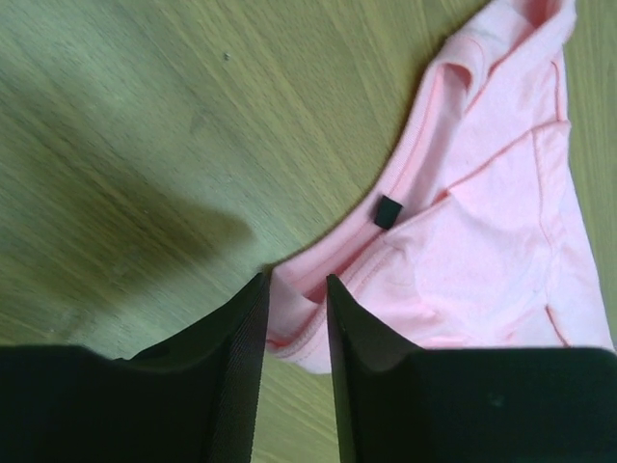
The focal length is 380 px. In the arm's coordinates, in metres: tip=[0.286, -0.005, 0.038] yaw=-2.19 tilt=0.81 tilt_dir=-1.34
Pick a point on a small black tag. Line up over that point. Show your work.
Small black tag: at (388, 209)
Spot straight below the gripper: (262, 256)
Error right in the image ≈ 0.070 m
Error up in the image ≈ 0.014 m
Image right, in the arm's axes = (cos(yaw), sin(yaw)) = (cos(-2.19), sin(-2.19)) = (-0.580, -0.814)
Image up, in the arm's axes = (-sin(yaw), cos(yaw)) = (0.814, -0.580)
Move = error right × image right + error up × image up = 0.070 × (-0.580, -0.814) + 0.014 × (0.814, -0.580) = (-0.029, -0.065) m
Target = tip + move = (0.286, -0.005) + (-0.029, -0.065) = (0.257, -0.070) m
Distance to move = √((-0.029)² + (-0.065)²) = 0.071 m
Already lined up (within 0.02 m)? 0.071 ≥ 0.02, so no
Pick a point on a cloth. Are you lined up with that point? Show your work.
Cloth: at (483, 264)
Spot straight below the gripper: (262, 256)
Error right in the image ≈ 0.155 m
Error up in the image ≈ -0.035 m
Image right, in the arm's axes = (cos(yaw), sin(yaw)) = (cos(-2.19), sin(-2.19)) = (-0.580, -0.814)
Image up, in the arm's axes = (-sin(yaw), cos(yaw)) = (0.814, -0.580)
Move = error right × image right + error up × image up = 0.155 × (-0.580, -0.814) + (-0.035) × (0.814, -0.580) = (-0.118, -0.106) m
Target = tip + move = (0.286, -0.005) + (-0.118, -0.106) = (0.168, -0.111) m
Distance to move = √((-0.118)² + (-0.106)²) = 0.159 m
Lined up (within 0.02 m)? 0.159 ≥ 0.02, so no
